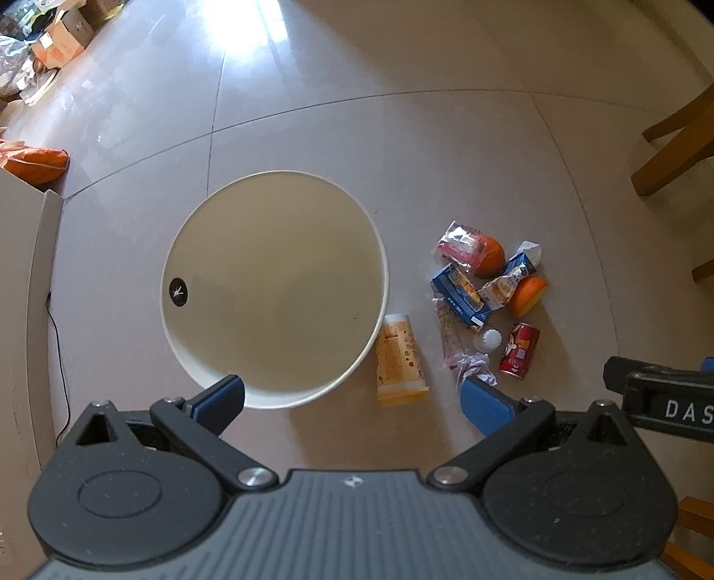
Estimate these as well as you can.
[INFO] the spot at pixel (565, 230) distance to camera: 58.0cm.
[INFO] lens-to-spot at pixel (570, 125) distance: 63.2cm.
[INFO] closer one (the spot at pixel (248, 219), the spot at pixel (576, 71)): The spot at pixel (248, 219).
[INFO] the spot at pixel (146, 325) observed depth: 58.1cm.
